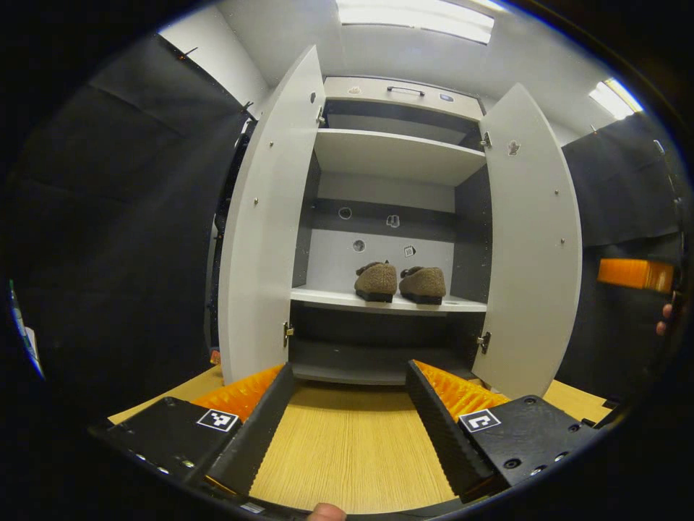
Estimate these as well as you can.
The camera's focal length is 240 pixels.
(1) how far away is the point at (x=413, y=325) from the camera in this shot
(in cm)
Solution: Estimated at 69.1 cm.
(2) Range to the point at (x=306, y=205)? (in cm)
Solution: 62.5 cm or so.
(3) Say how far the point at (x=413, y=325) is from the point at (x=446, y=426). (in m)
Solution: Roughly 0.662 m.
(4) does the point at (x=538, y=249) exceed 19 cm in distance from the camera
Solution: yes
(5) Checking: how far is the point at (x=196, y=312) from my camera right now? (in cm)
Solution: Around 83.9 cm.
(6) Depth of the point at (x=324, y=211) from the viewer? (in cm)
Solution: Roughly 75.3 cm.
